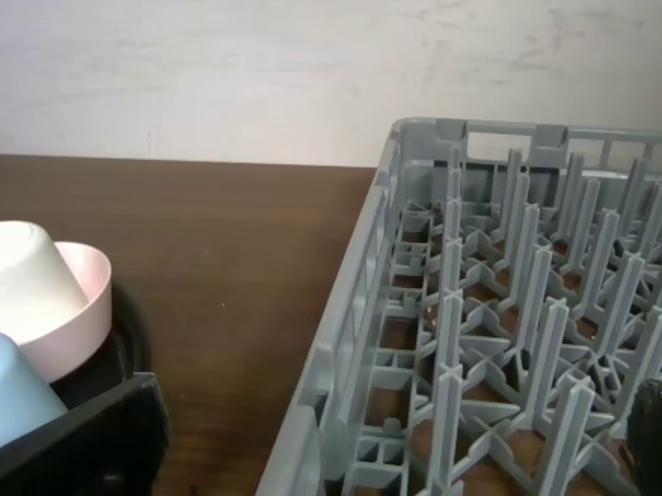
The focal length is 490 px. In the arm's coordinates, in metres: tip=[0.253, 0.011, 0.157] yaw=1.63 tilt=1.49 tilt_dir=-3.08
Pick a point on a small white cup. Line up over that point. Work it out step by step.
Small white cup: at (3, 279)
Going straight down, the gripper lands: below the picture
Offset right in the picture: about -0.224 m
Offset up in the picture: about 0.158 m
Picture right, in the arm's axes = (cos(yaw), sin(yaw)) = (cos(1.63), sin(1.63)) = (-0.059, 0.998)
Picture up, in the arm's axes = (-sin(yaw), cos(yaw)) = (-0.998, -0.059)
Move = offset right * picture right + offset up * picture up = -0.224 * (-0.059, 0.998) + 0.158 * (-0.998, -0.059) = (-0.144, -0.233) m
Goal = tip + move = (0.253, 0.011) + (-0.144, -0.233) = (0.109, -0.222) m
Distance to move = sqrt((-0.144)^2 + (-0.233)^2) = 0.274 m
Lined up before moving (within 0.02 m)? 0.274 >= 0.02, so no
